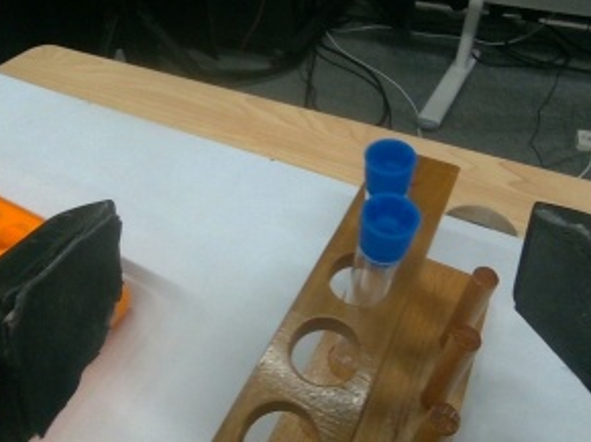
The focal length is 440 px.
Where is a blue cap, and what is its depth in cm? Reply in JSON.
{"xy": [392, 212], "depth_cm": 12.9}
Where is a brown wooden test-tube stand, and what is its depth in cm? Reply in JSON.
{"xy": [363, 406], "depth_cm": 12.8}
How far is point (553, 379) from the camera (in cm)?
20.9
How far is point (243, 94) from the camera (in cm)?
44.4
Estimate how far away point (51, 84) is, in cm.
48.6
